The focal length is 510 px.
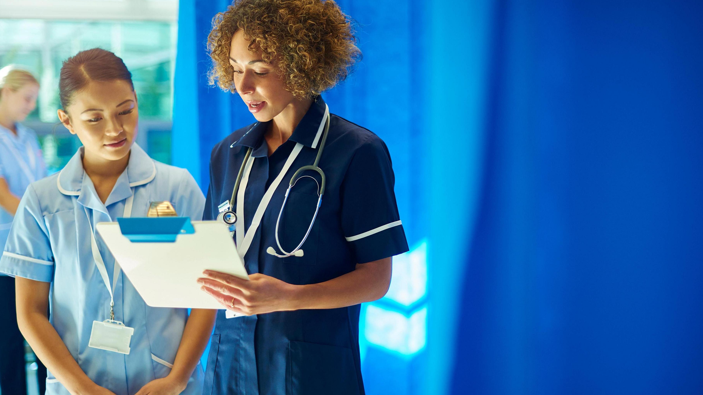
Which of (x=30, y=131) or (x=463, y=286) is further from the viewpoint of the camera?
(x=30, y=131)

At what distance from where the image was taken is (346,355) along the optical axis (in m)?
1.11

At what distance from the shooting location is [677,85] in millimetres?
1793

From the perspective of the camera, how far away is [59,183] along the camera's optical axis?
1.29 m

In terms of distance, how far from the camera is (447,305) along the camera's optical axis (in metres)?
1.94

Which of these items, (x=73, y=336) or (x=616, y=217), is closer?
(x=73, y=336)

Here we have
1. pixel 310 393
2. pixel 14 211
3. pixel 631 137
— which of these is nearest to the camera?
pixel 310 393

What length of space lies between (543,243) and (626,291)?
341 millimetres

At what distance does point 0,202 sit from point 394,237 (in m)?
1.94

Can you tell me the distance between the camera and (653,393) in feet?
6.10

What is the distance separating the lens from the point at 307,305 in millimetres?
1008

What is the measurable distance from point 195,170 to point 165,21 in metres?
1.08

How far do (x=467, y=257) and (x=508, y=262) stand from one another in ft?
0.49

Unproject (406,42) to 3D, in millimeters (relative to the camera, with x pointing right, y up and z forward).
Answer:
(213, 603, 1971)

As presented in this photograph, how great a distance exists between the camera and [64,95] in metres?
1.31

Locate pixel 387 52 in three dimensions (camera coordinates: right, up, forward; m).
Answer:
(0.14, 0.57, 2.00)

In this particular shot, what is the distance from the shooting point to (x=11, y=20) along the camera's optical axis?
8.89 feet

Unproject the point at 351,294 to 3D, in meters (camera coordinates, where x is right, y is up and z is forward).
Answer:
(0.00, -0.20, 1.05)

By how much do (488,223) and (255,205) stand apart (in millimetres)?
1072

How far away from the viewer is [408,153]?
2002 mm

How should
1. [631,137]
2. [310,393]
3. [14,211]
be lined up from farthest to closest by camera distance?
[14,211]
[631,137]
[310,393]

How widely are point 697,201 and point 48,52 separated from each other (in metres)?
3.19

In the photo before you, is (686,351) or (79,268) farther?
(686,351)
